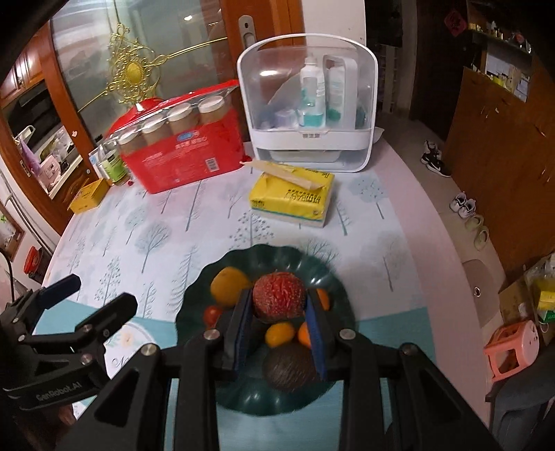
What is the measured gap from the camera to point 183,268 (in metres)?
0.341

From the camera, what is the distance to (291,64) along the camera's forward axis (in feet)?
1.055

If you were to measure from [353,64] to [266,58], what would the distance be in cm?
15.8

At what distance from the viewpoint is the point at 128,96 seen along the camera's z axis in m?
0.419

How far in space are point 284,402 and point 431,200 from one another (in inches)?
64.96

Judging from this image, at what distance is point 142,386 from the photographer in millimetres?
46

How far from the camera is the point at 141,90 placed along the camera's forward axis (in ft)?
1.348

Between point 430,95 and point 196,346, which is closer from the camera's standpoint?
point 196,346

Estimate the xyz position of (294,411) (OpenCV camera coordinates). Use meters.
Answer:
(0.020, 0.213, 0.198)

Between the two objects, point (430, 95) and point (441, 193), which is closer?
point (441, 193)

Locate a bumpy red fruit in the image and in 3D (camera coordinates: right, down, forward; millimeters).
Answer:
[278, 299], at (0, 31, 106)

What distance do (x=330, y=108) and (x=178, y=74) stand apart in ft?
1.448

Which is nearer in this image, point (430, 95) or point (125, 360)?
point (125, 360)

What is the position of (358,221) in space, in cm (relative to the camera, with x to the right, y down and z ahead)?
(14.1, -3.0, 35.4)

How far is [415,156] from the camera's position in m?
1.614

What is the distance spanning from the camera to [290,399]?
19.3 centimetres

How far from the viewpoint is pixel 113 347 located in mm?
257

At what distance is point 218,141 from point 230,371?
1.437 ft
